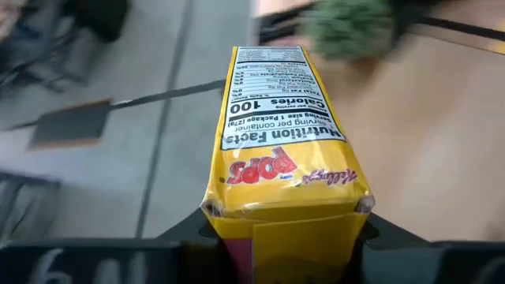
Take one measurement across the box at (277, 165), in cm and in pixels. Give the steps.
Real size ≈ 3.7 cm
Edge pixels: (211, 165), (359, 165)
Size in pixels = 359 − 211 = 148 px
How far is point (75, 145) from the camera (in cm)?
252.9
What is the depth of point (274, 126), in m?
0.07
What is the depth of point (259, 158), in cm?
6.4
